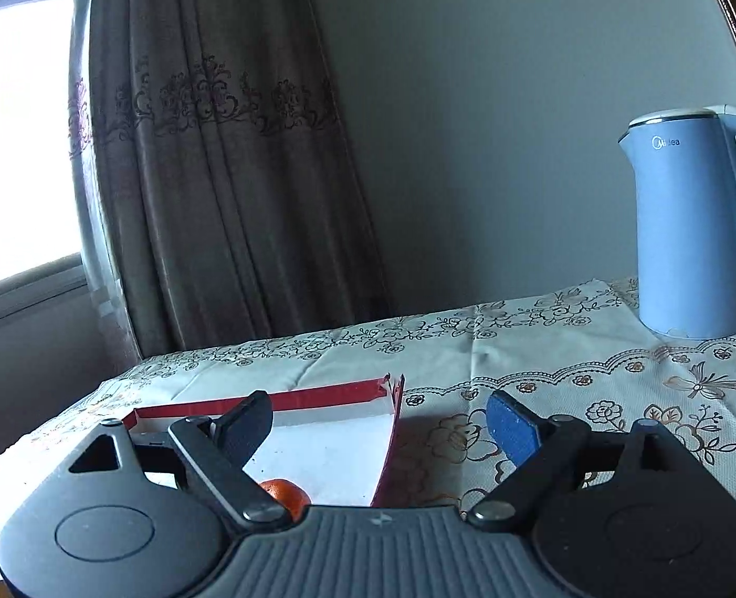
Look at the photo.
### Range to the spot at (x=622, y=429)? Measure in centimetres.
23.0 centimeters

### Estimate depth: the spot at (x=365, y=343). Measure in centimetres.
54.4 centimeters

### What is the direct line distance between the spot at (x=365, y=343) and the spot at (x=174, y=207)? Measure in centimetres.
61.3 centimeters

### Can you estimate how far the spot at (x=530, y=465) is from the spot at (x=620, y=103)? Measure in centimetres.
103.7 centimeters

